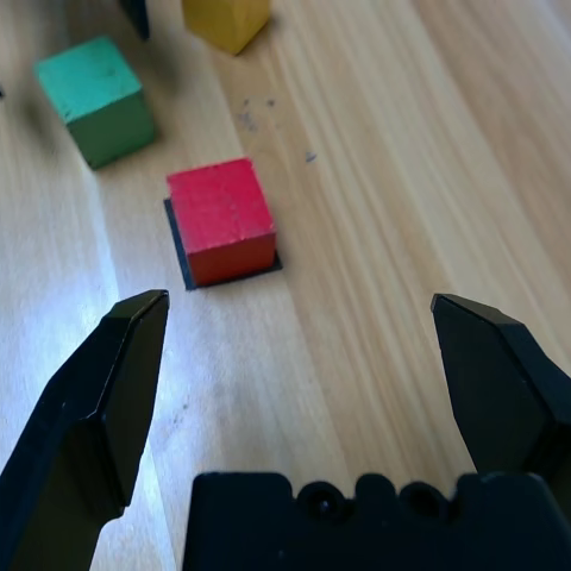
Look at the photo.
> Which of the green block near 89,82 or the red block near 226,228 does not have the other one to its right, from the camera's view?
The red block
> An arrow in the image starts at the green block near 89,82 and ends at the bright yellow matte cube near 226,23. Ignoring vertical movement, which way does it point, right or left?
Right
